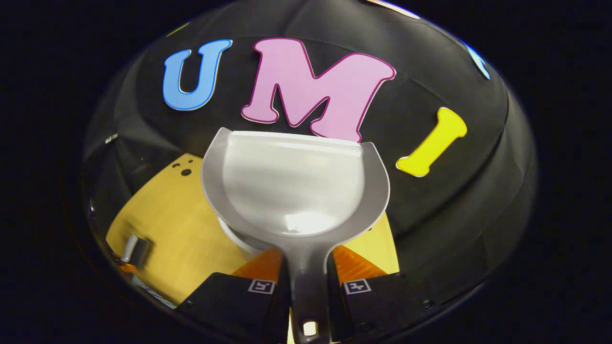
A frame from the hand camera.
whats closer to the camera pixel (188, 245) or the grey plastic dustpan near (294, 184) Answer: grey plastic dustpan near (294, 184)
How far is pixel (391, 216) from me, looking through this camera, in centimeters? A rough figure will do. Answer: 61
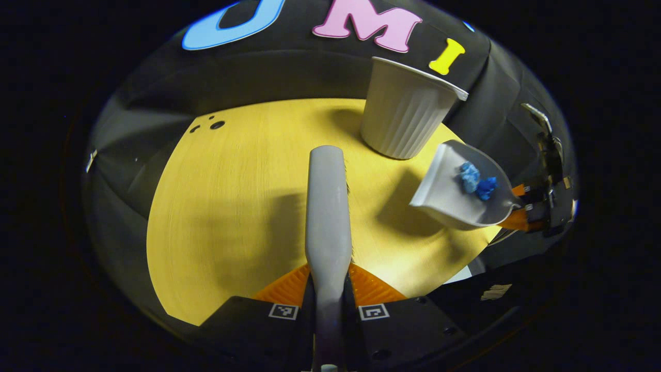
whats closer to the camera the small grey broom near (326, 206) or pixel (327, 72) Answer: small grey broom near (326, 206)
How far is the bin near (405, 116) from me, looking through this camera, in centimeters? A rough figure will do. Answer: 27
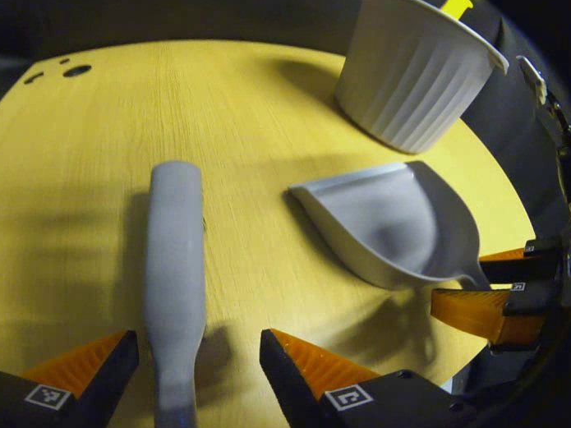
whats closer to the camera the broom near (172, 246) or pixel (137, 273) Answer: broom near (172, 246)
How far is pixel (378, 195) from me, looking through this camera, in centimeters? A rough figure will do. Answer: 28
